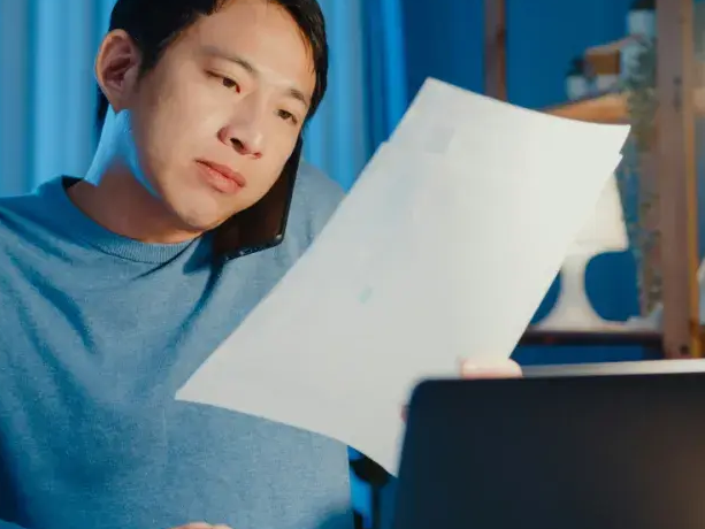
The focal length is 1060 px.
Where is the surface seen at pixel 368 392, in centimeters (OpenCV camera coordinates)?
(1, 8, 68)

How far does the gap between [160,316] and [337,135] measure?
1.74 meters

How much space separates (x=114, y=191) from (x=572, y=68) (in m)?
1.49

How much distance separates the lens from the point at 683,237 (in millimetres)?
1627

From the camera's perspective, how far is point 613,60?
2.12 m

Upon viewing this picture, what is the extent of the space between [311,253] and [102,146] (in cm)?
42

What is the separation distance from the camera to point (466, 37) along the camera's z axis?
2837 mm

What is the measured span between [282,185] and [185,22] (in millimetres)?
180

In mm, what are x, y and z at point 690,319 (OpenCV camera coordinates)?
(521, 84, 1628)

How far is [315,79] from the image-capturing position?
970 millimetres

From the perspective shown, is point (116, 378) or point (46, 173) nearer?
point (116, 378)

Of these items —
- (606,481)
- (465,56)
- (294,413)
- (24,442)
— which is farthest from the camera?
(465,56)

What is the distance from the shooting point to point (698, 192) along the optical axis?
2.34 m

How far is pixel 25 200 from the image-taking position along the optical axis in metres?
1.03

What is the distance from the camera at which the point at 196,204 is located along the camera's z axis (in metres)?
0.90

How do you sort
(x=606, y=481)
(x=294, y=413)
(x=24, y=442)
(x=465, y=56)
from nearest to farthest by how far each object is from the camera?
1. (x=606, y=481)
2. (x=294, y=413)
3. (x=24, y=442)
4. (x=465, y=56)

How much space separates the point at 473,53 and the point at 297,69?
197cm

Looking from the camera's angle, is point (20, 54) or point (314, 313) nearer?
point (314, 313)

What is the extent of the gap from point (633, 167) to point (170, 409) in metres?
1.33

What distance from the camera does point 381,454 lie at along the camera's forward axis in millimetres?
679

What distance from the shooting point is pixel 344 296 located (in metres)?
0.66

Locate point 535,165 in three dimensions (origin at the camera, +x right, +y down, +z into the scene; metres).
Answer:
(0.12, -0.06, 0.69)

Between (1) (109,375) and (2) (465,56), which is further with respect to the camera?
(2) (465,56)
